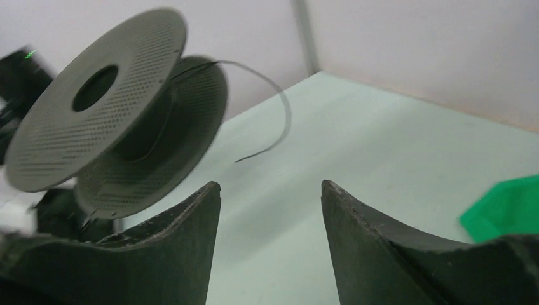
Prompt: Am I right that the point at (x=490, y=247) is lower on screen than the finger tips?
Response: Yes.

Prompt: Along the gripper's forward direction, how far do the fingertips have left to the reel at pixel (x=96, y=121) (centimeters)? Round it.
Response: About 7 cm.

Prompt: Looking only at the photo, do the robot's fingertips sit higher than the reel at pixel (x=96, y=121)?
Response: No.

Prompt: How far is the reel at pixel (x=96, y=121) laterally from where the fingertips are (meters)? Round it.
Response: 0.13 m left to line up with the reel at pixel (x=96, y=121).

